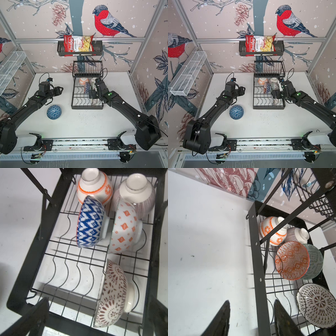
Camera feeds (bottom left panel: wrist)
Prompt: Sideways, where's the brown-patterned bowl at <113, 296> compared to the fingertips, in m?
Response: 0.022 meters right, approximately.

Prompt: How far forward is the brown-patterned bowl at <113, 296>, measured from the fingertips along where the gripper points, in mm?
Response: Still 39 millimeters.

